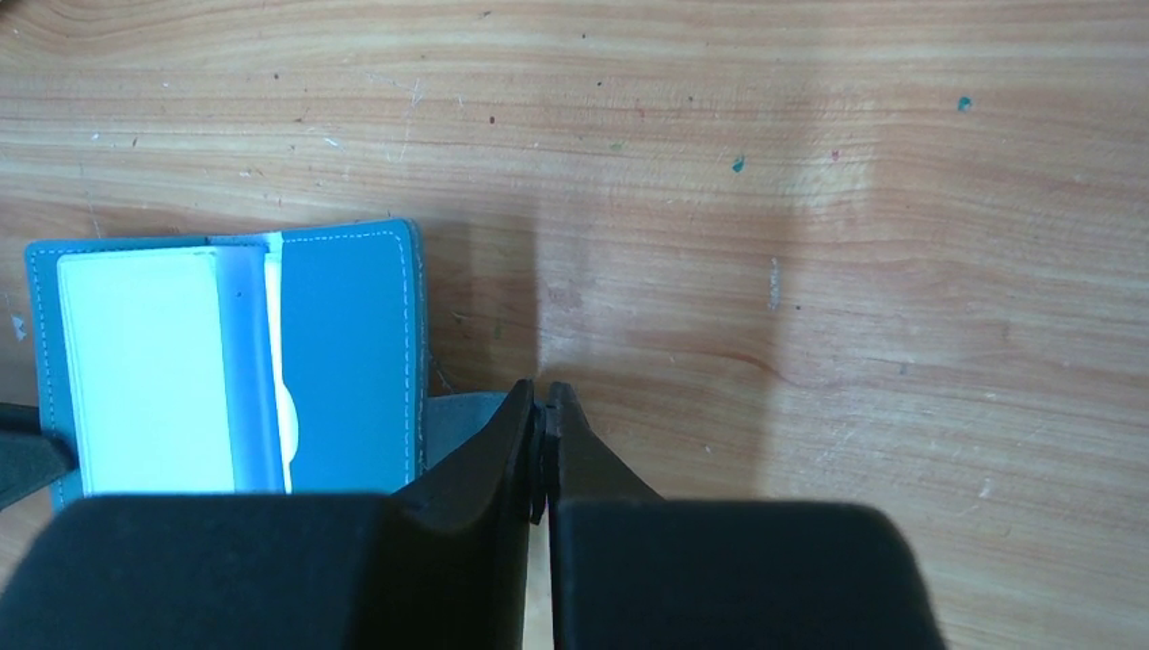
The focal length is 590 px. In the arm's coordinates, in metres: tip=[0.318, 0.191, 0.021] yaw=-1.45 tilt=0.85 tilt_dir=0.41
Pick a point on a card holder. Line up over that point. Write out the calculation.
Card holder: pixel (346, 352)
Where the gripper would land: (551, 395)
Gap right in the picture ≈ -0.047 m
Gap up in the picture ≈ 0.012 m
Picture right, in the arm's axes = (cos(yaw), sin(yaw)) = (cos(-1.45), sin(-1.45)) = (0.121, -0.993)
Picture up, in the arm's axes = (-sin(yaw), cos(yaw)) = (0.993, 0.121)
Move = gap right × picture right + gap up × picture up = -0.047 × (0.121, -0.993) + 0.012 × (0.993, 0.121) = (0.006, 0.048) m
Goal = tip + move = (0.318, 0.191) + (0.006, 0.048) = (0.324, 0.239) m
Length of the move = √(0.006² + 0.048²) = 0.048 m
Lined up before moving (within 0.02 m)? 0.048 ≥ 0.02, so no
